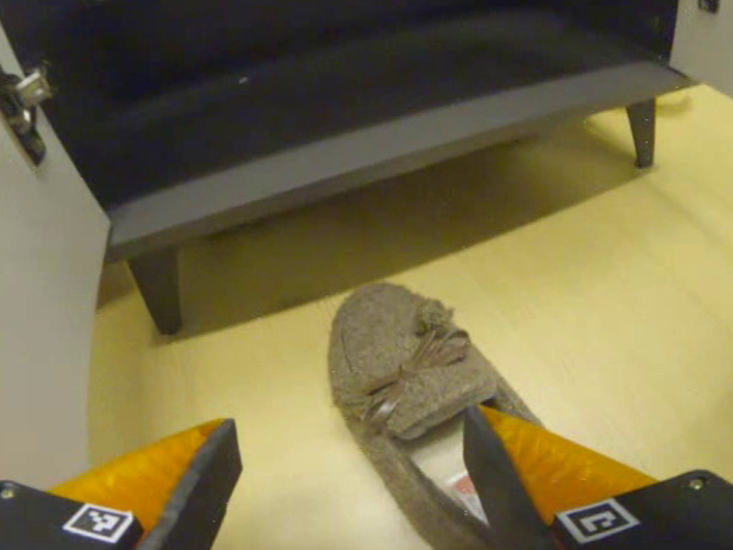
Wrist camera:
> Need to know the nearer one: the spot at pixel (325, 45) or the spot at pixel (504, 118).
the spot at pixel (504, 118)
> Measured from the camera, is the spot at pixel (315, 515) farther than the spot at pixel (598, 364)? Answer yes or no.
no
> Estimate depth: the spot at pixel (574, 483). Don't use digits.
ten centimetres
> How long would a straight line from the spot at pixel (383, 498) to the spot at pixel (575, 259) be? Don't use digits.
twenty-three centimetres
> Would the spot at pixel (383, 498) be farther from the viewpoint than the spot at pixel (575, 259)? Answer yes or no.
no
> Compute the norm of the vector from the spot at pixel (598, 364) to the spot at pixel (315, 515). Don't use digits.
twenty centimetres
> How far is it from the spot at pixel (574, 483) over to the spot at pixel (504, 118)? Don't use digits.
twenty-four centimetres
